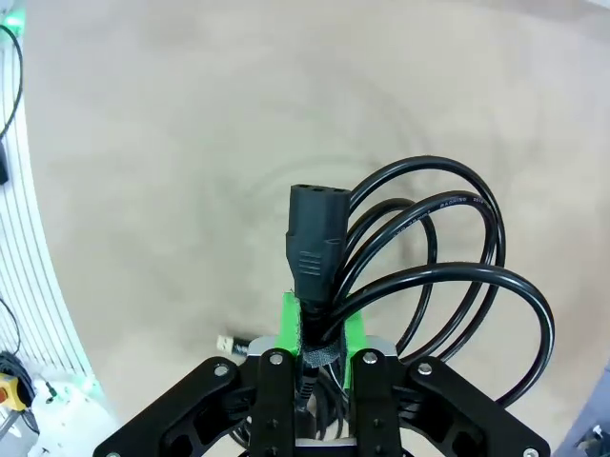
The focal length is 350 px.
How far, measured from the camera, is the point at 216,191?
235 millimetres

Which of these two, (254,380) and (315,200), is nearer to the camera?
(254,380)

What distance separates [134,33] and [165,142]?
0.285 ft

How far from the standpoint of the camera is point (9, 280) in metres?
0.473

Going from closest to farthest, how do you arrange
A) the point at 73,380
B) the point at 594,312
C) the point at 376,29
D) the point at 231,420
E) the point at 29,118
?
1. the point at 231,420
2. the point at 376,29
3. the point at 29,118
4. the point at 594,312
5. the point at 73,380

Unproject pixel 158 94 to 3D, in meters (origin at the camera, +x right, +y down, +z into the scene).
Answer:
(-0.102, -0.098, 0.214)

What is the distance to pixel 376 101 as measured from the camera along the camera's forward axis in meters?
0.207

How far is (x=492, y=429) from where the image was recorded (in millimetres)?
70

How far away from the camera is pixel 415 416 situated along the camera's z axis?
9.4cm

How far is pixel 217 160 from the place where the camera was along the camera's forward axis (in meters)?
0.227

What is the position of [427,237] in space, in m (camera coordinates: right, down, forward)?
(0.080, 0.001, 0.219)

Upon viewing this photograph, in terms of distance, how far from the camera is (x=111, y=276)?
10.50 inches

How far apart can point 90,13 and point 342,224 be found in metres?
0.255

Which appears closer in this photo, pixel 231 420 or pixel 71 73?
pixel 231 420

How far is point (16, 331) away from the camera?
1.707 feet

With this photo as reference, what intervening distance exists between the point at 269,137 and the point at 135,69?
11.2cm

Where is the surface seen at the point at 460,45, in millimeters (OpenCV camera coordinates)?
(102, -125, 189)

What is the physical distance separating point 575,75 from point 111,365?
1.608 ft

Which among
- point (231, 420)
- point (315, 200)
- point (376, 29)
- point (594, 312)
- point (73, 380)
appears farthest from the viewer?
point (73, 380)

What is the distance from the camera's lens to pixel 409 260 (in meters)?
0.241

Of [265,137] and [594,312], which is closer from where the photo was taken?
[265,137]

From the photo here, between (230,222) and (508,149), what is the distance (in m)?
0.203

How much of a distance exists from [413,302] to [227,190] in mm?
158
